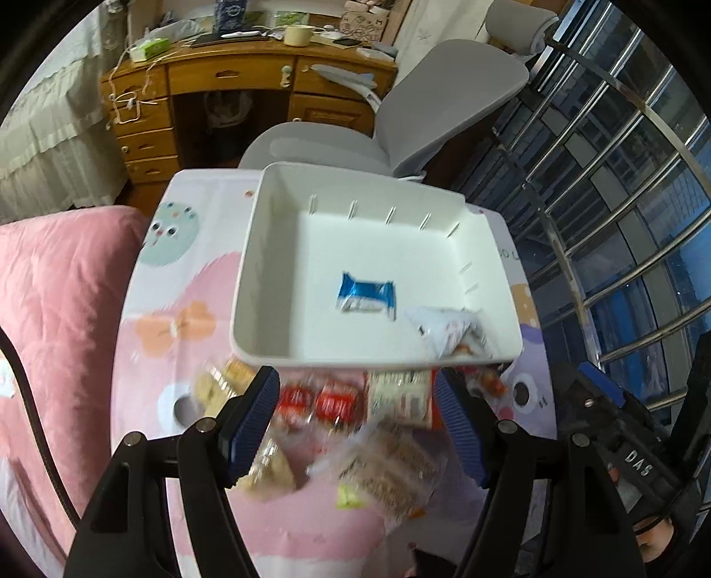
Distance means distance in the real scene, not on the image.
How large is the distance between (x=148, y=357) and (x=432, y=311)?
0.359m

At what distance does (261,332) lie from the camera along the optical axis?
0.990ft

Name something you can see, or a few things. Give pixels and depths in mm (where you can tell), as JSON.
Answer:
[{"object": "pink quilted bed", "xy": [57, 311]}, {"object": "grey office chair", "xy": [444, 98], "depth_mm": 465}, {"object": "shallow white rectangular plastic box", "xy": [284, 249], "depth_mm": 358}, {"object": "small blue-and-white foil-wrapped snack", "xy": [368, 297], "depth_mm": 331}, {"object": "wooden desk", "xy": [248, 80], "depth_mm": 683}, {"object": "small table", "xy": [186, 284], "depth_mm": 307}]

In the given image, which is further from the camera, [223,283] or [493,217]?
[493,217]

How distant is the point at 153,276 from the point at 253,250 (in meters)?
0.162

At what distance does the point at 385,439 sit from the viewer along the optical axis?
235 millimetres

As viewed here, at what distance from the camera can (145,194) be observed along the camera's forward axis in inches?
40.36

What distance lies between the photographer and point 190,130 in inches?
36.90

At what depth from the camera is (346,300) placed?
326mm

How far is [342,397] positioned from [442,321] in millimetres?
146

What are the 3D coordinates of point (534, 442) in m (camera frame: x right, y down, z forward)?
(0.058, 0.045, 0.065)

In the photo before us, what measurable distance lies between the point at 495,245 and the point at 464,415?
1.055ft

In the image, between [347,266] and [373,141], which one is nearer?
[347,266]

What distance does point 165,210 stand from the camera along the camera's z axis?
0.340 m

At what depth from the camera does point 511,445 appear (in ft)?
0.217

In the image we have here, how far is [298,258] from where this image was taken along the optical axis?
35.8 centimetres

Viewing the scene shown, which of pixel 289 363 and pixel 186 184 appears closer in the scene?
pixel 289 363

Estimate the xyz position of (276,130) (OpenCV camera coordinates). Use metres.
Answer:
(-0.262, -0.580, 0.771)
